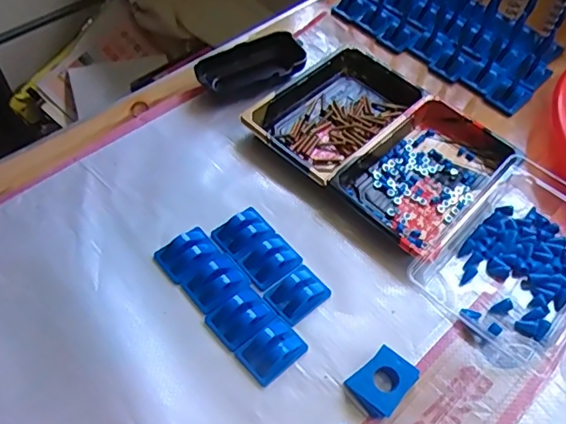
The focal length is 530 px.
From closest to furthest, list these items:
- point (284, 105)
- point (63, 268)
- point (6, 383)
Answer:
point (6, 383) < point (63, 268) < point (284, 105)

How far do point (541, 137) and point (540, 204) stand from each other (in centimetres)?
8.1

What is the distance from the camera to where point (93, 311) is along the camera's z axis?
0.391 metres

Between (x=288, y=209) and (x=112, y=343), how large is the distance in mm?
180

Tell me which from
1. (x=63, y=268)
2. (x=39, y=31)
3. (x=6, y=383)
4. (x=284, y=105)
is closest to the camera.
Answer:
(x=6, y=383)

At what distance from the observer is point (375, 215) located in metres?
0.454

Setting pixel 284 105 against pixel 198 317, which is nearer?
pixel 198 317

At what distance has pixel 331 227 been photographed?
17.75 inches

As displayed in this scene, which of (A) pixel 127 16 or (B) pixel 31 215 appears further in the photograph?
(A) pixel 127 16

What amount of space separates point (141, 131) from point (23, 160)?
10.6 cm

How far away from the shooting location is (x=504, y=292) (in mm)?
420

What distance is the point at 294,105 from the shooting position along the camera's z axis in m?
0.535

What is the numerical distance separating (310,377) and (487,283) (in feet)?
0.547

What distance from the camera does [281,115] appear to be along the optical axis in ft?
1.730

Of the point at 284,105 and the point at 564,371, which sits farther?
the point at 284,105

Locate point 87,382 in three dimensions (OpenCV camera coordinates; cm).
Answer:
(-13.5, 11.8, 36.7)

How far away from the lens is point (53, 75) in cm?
116.6

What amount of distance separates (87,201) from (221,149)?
0.418 feet

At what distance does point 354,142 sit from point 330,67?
0.101 metres

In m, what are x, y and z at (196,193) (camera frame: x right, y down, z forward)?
(-0.075, -0.017, 0.463)

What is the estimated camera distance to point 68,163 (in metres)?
0.482

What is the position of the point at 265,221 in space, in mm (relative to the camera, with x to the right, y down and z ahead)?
(-15, 8, 447)

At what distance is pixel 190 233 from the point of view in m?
0.430
